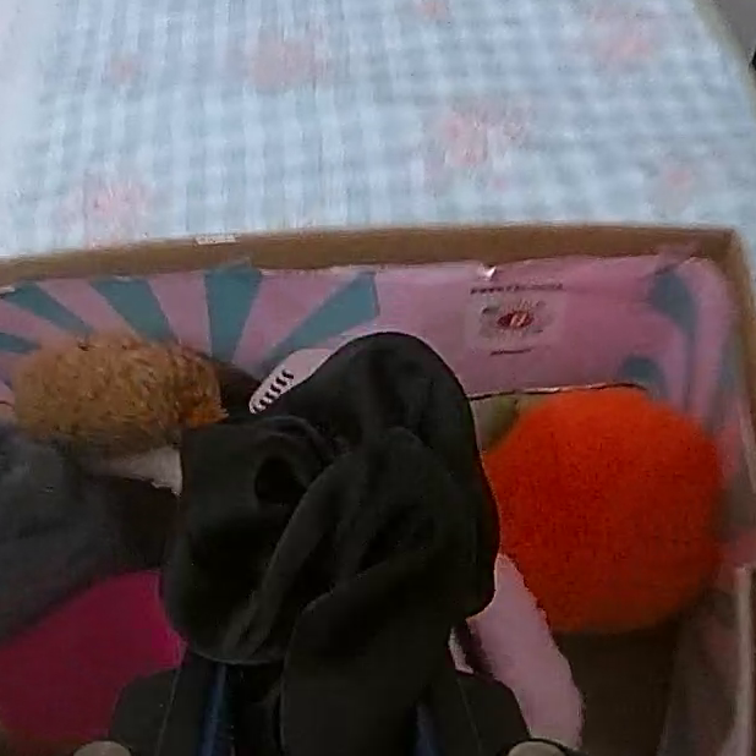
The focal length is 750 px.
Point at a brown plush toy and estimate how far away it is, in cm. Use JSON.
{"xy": [113, 388], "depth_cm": 21.9}
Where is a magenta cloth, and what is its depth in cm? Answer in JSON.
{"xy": [76, 642], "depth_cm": 19.4}
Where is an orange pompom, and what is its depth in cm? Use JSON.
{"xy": [602, 520], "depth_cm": 17.6}
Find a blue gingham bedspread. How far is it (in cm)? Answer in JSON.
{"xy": [308, 56], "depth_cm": 32.3}
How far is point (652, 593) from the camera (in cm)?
17.6
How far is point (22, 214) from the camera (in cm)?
32.6
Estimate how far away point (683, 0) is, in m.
0.30
